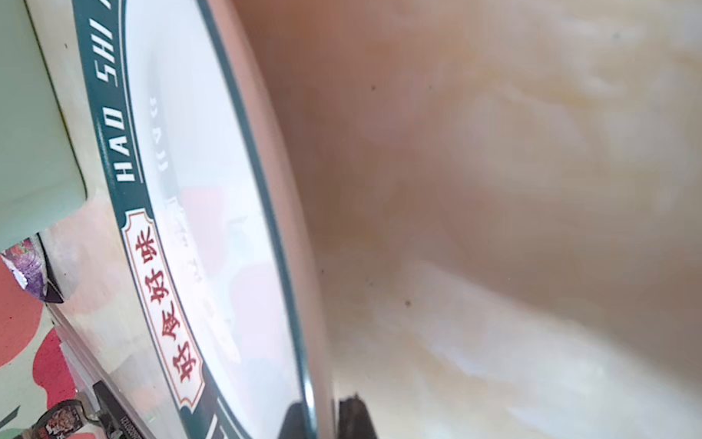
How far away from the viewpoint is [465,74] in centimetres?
8.5

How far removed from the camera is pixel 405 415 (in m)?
0.150

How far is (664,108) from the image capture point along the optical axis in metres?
0.068

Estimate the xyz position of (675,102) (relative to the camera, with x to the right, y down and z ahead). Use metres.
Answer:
(0.041, -0.014, 0.066)

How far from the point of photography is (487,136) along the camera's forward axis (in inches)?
3.49

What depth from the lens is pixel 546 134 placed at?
0.081 metres

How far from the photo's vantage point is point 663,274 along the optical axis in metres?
0.080

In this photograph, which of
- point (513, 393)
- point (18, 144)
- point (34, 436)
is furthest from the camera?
point (34, 436)

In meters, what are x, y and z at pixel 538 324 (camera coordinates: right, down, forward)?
(0.034, 0.017, 0.101)

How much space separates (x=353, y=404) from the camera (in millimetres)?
94

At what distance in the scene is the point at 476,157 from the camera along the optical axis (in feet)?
0.303

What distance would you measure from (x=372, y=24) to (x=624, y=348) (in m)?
0.067

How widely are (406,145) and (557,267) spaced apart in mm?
34

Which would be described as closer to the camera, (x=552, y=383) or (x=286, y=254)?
(x=286, y=254)

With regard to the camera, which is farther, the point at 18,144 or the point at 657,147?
the point at 18,144

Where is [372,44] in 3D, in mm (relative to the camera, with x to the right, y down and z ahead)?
(4, -32, 97)

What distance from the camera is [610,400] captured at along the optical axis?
0.320 feet

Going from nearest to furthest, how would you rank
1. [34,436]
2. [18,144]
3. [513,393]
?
[513,393], [18,144], [34,436]

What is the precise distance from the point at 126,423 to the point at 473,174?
0.529 m

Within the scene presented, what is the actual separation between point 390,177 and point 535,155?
0.034m

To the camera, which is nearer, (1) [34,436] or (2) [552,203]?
(2) [552,203]

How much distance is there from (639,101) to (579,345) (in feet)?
0.145

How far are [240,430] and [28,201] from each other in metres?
0.206
